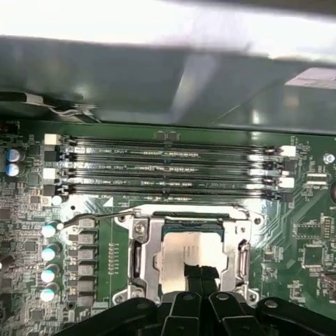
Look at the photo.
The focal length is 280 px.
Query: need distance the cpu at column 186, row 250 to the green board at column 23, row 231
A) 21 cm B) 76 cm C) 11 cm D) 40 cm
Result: C
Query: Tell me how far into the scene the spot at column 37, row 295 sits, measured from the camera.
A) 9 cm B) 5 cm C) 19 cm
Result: C
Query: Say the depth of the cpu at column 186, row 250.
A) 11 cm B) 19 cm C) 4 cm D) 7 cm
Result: B
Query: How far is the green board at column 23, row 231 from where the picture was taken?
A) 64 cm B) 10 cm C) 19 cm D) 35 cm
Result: C
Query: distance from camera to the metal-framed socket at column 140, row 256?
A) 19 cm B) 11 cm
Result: A
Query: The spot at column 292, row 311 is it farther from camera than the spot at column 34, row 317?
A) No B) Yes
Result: A
